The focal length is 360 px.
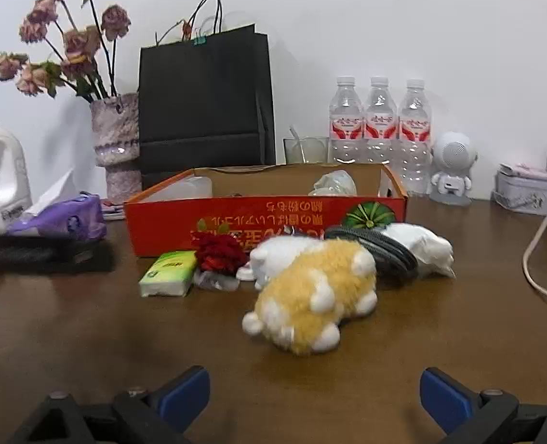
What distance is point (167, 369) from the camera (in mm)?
228

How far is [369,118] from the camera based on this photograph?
0.610m

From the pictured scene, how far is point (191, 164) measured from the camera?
0.655m

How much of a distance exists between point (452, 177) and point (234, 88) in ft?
1.366

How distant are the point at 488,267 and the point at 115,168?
0.703 metres

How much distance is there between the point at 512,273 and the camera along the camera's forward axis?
0.322m

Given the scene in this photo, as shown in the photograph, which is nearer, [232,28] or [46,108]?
[232,28]

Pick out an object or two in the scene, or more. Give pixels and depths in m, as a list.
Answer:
- orange box [266,224]: 0.379 m
- red flower [219,251]: 0.338 m
- green packet [168,272]: 0.335 m
- plush toy [314,293]: 0.218 m

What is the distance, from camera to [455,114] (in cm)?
60.4

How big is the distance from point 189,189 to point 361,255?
0.327 meters

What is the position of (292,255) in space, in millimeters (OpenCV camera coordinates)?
(15, 27, 286)

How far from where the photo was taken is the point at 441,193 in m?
0.605

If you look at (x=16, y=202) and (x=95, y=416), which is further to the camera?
(x=16, y=202)

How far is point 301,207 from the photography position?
0.367 meters

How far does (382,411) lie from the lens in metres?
0.175

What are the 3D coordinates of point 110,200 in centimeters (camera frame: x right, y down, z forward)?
(-36.3, -6.1, 74.5)

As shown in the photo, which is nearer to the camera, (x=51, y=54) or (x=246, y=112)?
(x=246, y=112)

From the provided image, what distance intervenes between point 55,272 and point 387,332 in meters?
0.415
